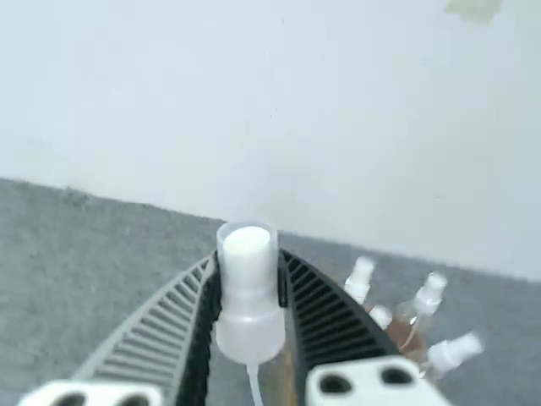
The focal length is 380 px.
<question>Estimate the extra distance from the camera to the spot at pixel column 535, row 388 compared with the spot at pixel column 140, row 376. Report lengths in millimeters. Format: JSON</question>
<answer>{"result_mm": 371}</answer>
<question>Which of the spot at pixel column 52, row 140 or the spot at pixel column 385, row 70 is the shorter distance from the camera? Format: JSON</question>
<answer>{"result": "spot at pixel column 385, row 70"}</answer>
<question>camera to the white wall at column 271, row 101 distance pls
Report lengths in millimeters. Format: JSON</question>
<answer>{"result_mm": 492}</answer>
<question>Let me know the depth of the spot at pixel column 283, row 52. Report lengths in millimeters. Format: JSON</question>
<answer>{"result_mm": 454}</answer>
<question>distance from the white wall at column 271, row 101 to the spot at pixel column 385, row 70 in millimeters? Format: JSON</question>
<answer>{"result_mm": 144}</answer>
<question>Distance of the spot at pixel column 439, row 73 from the lens in millimeters? Format: JSON</question>
<answer>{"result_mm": 458}</answer>
<question>Roughly how far is the spot at pixel column 535, row 388 from the spot at pixel column 439, row 73 in the actual scene in millimeters? Format: JSON</question>
<answer>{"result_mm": 392}</answer>
